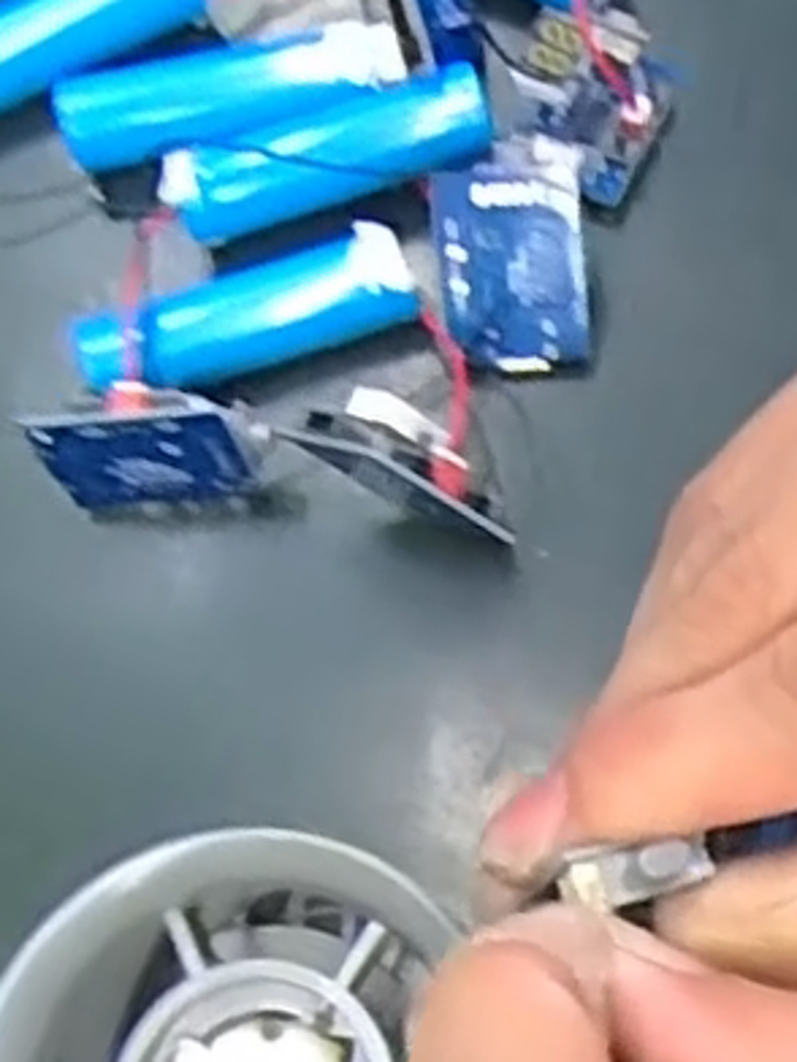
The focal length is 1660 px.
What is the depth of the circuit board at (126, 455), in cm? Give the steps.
Endpoints: (43, 469), (248, 443)
Actual size ~ 3.0 cm
Size in the image = sqrt((248 - 43)**2 + (469 - 443)**2) = 207 px
Distance = focal length * actual size / size in the image = 1660 * 3.0 / 207 = 24.1 cm
